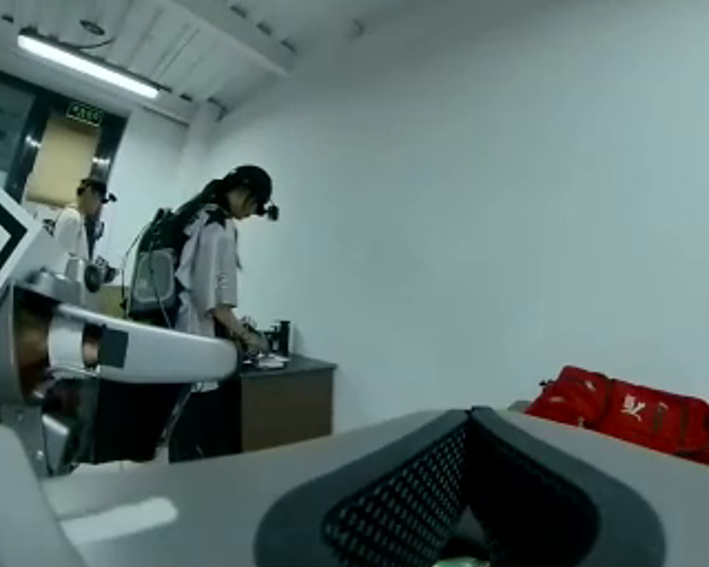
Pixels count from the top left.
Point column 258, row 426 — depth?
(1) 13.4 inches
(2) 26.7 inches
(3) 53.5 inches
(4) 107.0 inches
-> 3
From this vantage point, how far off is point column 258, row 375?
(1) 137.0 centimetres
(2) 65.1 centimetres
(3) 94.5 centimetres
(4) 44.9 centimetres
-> 1
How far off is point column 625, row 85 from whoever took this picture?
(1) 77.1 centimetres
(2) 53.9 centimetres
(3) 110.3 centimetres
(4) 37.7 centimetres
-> 1
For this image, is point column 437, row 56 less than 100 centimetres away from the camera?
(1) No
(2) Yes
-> 1
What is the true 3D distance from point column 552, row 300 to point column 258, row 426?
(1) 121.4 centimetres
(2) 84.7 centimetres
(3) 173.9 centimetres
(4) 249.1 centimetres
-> 1
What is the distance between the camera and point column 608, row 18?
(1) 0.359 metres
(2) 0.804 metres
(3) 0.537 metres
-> 2
